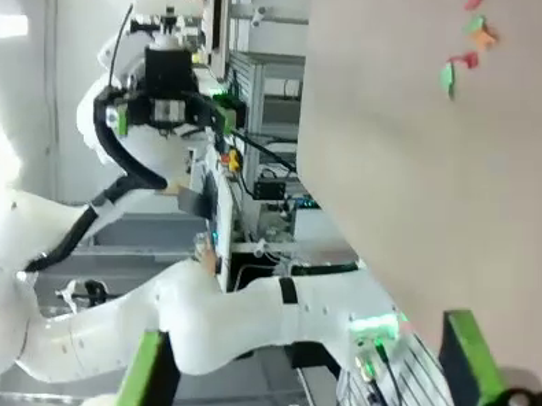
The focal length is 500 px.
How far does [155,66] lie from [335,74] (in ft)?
0.958

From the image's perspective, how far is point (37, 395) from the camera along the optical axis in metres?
3.245

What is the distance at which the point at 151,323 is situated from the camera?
76.2cm

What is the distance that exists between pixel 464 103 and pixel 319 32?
415 mm

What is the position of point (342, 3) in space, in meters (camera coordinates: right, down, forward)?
(0.101, -0.275, 0.651)

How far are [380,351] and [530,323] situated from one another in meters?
0.470

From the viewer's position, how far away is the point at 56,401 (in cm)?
325.6

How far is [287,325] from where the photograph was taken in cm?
74.4

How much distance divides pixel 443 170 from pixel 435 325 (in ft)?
0.471

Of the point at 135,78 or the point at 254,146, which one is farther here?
the point at 254,146

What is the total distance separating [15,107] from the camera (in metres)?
3.950

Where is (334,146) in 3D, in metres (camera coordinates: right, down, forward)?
(0.091, -0.081, 0.709)

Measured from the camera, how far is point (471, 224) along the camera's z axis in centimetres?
39.1

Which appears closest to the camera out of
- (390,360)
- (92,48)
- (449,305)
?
(449,305)

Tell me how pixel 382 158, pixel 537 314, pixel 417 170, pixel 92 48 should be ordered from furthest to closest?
pixel 92 48, pixel 382 158, pixel 417 170, pixel 537 314

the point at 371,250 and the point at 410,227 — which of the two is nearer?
the point at 410,227

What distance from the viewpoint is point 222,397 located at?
3656 millimetres

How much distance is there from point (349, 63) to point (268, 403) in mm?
3574

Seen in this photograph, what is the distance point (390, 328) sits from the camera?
2.471 ft

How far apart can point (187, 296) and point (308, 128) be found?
0.339 meters

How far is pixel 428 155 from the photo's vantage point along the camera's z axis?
0.456 m

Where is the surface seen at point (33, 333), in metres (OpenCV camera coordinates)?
(-0.400, 0.226, 0.765)
